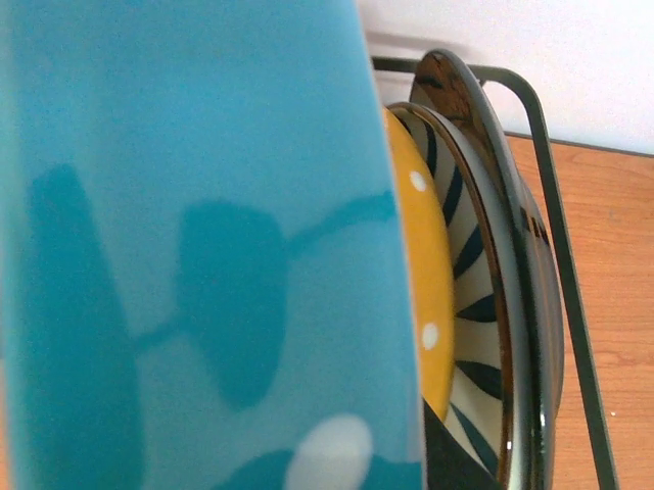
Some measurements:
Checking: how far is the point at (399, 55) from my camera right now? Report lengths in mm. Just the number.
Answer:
293
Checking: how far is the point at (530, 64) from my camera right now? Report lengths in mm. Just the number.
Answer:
295
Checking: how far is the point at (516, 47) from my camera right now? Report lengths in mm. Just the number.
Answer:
280
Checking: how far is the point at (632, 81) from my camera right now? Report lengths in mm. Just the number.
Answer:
307
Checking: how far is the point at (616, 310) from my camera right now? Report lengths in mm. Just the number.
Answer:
343
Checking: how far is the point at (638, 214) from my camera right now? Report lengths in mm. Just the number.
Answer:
377
